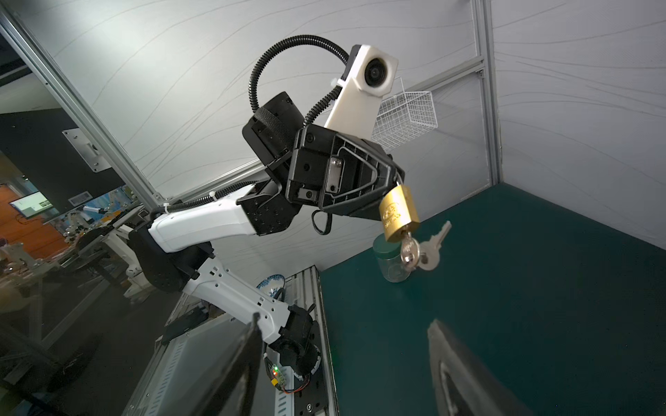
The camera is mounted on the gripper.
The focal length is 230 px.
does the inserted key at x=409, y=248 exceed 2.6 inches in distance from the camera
Yes.

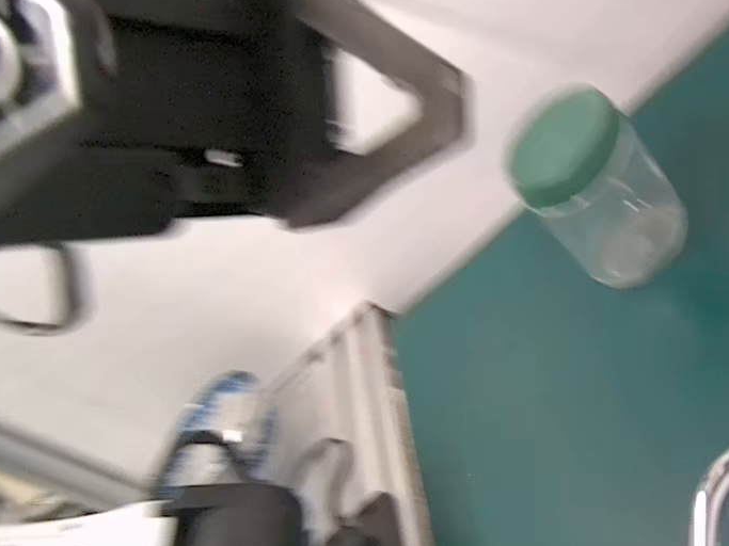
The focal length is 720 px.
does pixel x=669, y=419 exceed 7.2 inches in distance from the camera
Yes.

